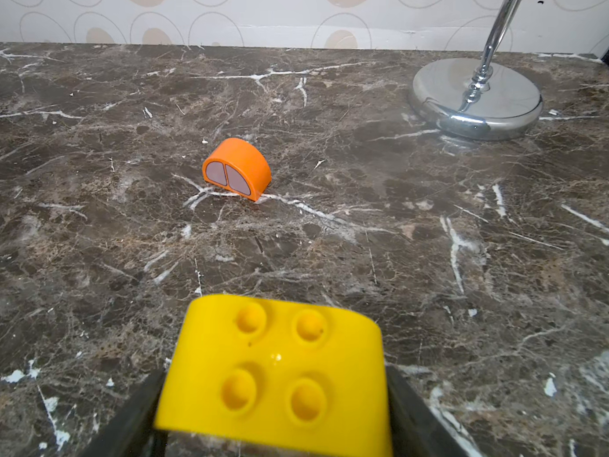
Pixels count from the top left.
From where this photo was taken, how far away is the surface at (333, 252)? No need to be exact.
That's 26 cm.
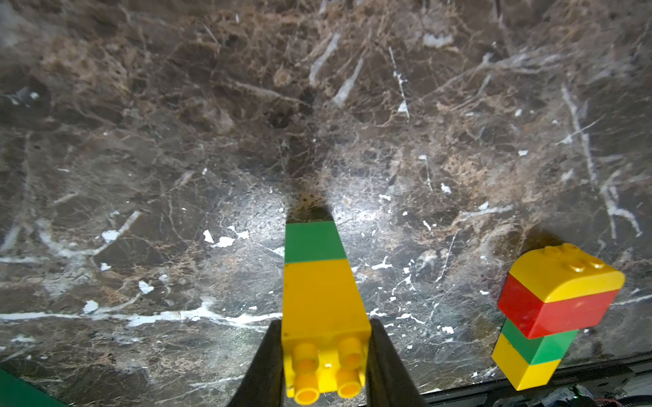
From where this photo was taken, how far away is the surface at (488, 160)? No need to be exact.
That's 15 cm.
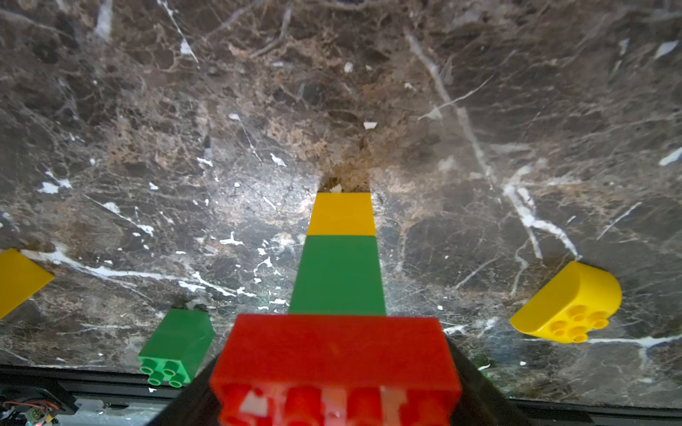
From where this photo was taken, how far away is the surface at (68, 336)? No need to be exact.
That's 23 cm.
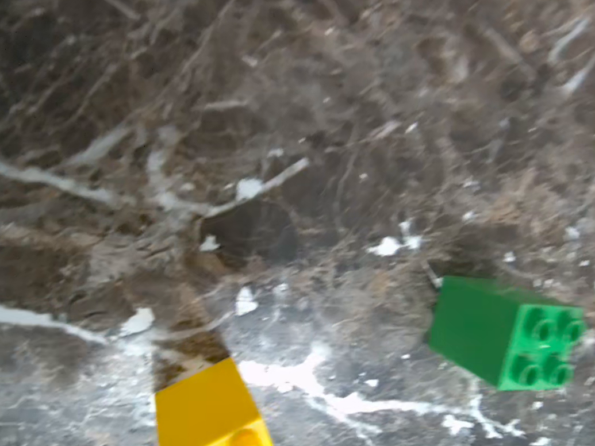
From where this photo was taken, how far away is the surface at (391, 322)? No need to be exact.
That's 17 cm.
